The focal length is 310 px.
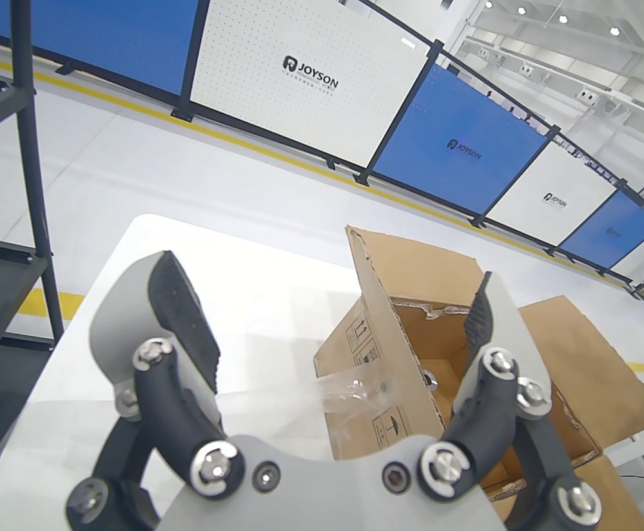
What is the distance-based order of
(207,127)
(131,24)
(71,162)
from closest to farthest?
(71,162), (131,24), (207,127)

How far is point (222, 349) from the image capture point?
436 millimetres

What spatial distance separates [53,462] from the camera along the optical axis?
0.915 feet

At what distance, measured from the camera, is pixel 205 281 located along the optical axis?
1.656 ft

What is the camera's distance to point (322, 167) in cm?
256.1

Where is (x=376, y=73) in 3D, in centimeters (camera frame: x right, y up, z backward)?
(37.3, 133.3, -207.9)

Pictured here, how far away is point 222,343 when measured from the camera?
443 mm

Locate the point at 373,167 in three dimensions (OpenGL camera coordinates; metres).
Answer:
(0.439, 0.833, -2.591)

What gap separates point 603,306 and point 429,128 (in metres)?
2.94

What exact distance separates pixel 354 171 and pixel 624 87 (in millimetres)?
5134

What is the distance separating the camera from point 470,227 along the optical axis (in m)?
3.09

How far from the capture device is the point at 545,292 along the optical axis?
276.6 centimetres

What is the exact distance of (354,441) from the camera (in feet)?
1.16

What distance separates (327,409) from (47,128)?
6.645 feet

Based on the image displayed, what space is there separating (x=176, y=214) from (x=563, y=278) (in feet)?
12.73

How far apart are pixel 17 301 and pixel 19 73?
39.4cm

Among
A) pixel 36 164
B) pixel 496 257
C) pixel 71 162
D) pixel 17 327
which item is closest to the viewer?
pixel 36 164

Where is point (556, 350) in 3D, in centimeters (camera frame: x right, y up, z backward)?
(37.1, -13.6, -46.9)

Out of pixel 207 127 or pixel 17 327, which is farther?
pixel 207 127

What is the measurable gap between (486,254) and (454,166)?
84.1 cm

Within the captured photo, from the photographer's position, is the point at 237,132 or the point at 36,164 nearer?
the point at 36,164

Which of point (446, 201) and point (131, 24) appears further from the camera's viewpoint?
point (446, 201)

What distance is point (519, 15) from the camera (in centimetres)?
516.8
